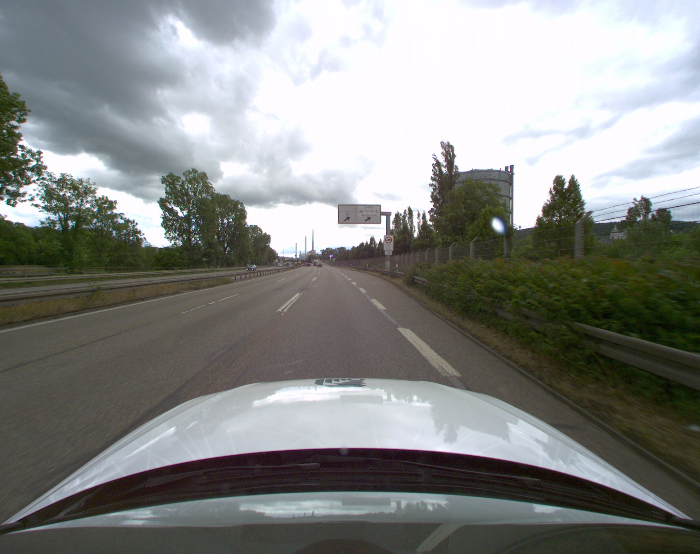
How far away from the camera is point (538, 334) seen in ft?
14.5

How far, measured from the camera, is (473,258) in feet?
30.1

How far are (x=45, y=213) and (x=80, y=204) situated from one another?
12.6ft

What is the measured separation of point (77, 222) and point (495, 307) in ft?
164

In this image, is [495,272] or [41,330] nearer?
[495,272]

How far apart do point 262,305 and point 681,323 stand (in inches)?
415

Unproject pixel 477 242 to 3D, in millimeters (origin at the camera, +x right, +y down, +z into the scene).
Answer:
(4052, -1098, 9918)

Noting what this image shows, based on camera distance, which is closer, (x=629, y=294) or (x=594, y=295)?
(x=629, y=294)

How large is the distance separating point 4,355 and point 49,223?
143 feet

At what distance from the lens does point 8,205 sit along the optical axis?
2582cm

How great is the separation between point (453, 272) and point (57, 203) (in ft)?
160

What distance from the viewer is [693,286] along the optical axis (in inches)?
109

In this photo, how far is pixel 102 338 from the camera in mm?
6448

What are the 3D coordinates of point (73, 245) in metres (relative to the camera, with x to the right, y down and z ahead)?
(-34.38, -3.85, 36.20)

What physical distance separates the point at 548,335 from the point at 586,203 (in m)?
14.9

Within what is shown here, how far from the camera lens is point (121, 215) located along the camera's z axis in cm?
4333

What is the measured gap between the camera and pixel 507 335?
18.3 ft

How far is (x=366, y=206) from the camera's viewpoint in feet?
104

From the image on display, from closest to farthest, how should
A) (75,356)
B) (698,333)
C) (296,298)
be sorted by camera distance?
(698,333) < (75,356) < (296,298)

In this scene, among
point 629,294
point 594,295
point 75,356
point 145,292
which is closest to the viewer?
point 629,294

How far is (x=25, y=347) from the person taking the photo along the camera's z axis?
577 centimetres

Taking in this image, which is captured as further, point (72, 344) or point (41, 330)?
point (41, 330)

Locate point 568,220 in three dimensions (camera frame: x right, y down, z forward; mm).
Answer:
(10841, -2788, 15701)
